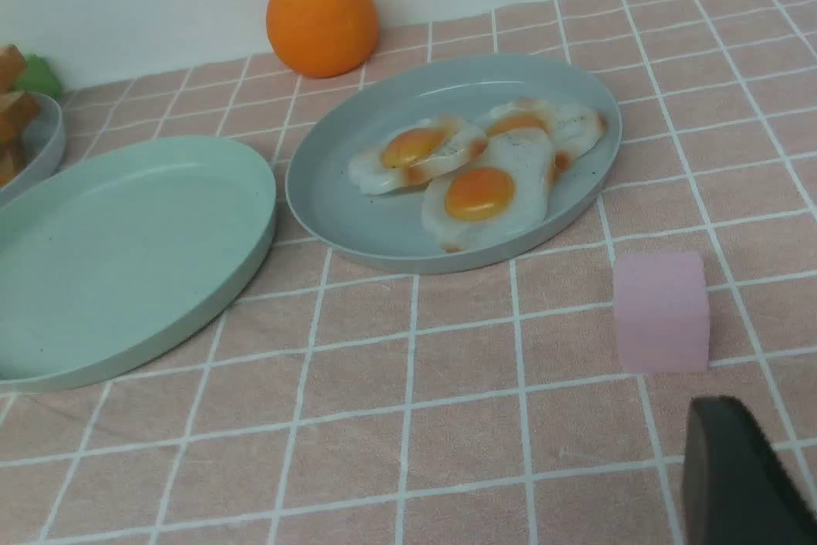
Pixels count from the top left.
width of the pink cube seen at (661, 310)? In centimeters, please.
Close to 4.0 centimeters.

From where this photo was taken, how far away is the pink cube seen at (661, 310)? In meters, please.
Close to 0.302 meters.

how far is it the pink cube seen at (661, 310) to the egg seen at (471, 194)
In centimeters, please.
About 15.3 centimeters.

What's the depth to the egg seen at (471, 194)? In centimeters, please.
41.2 centimeters from the camera.

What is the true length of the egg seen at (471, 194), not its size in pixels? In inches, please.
It measures roughly 3.6 inches.

